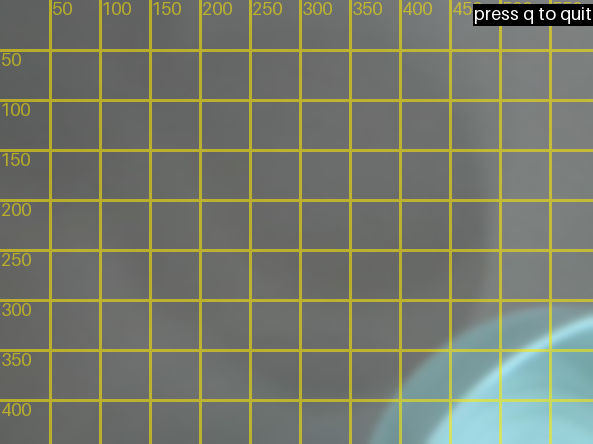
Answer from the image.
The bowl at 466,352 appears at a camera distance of 189 mm.
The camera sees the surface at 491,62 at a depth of 241 mm.
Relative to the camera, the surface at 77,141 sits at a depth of 225 mm.
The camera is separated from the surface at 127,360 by 243 mm.
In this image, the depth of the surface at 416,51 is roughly 236 mm.
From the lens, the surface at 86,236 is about 232 mm away.
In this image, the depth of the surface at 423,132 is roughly 243 mm.
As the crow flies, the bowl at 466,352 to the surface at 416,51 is 104 mm.
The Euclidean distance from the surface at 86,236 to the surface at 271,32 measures 89 mm.
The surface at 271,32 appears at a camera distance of 228 mm.
